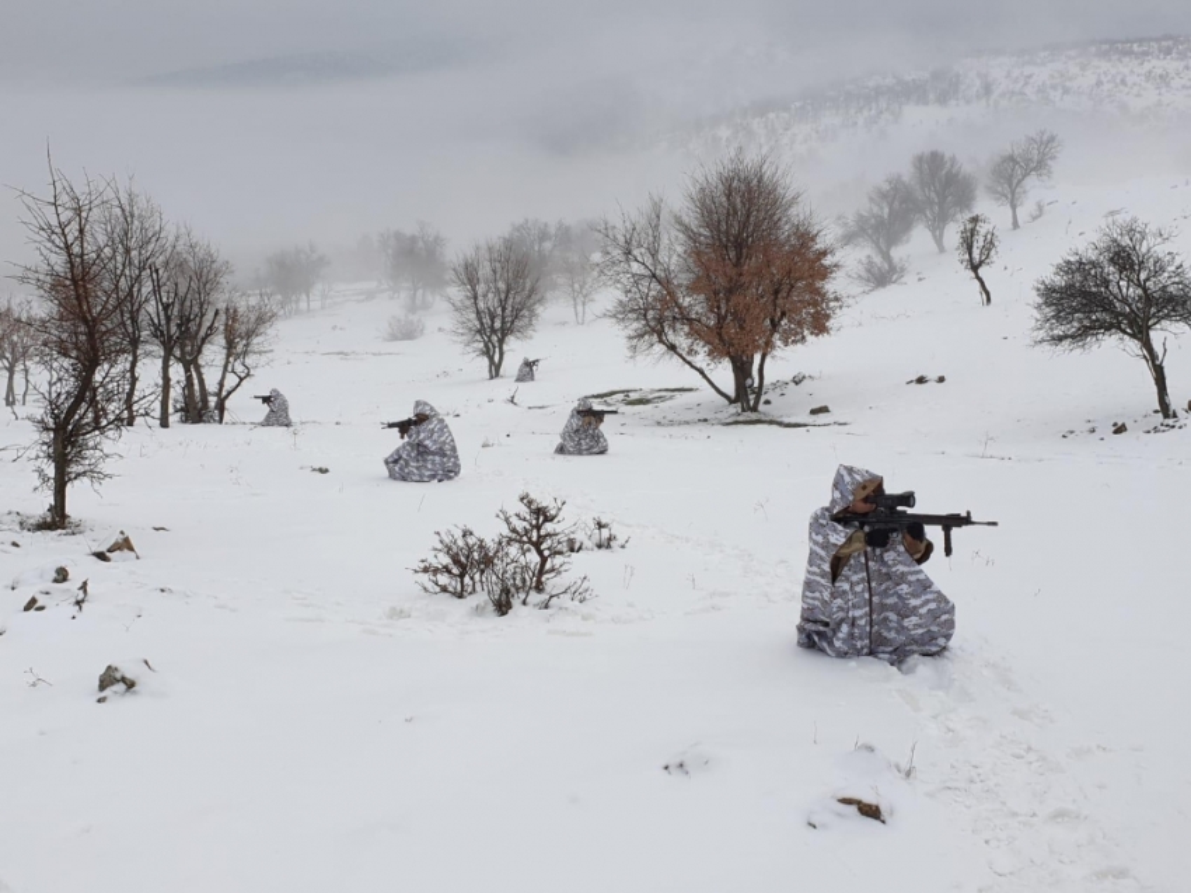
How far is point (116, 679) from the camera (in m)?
3.646
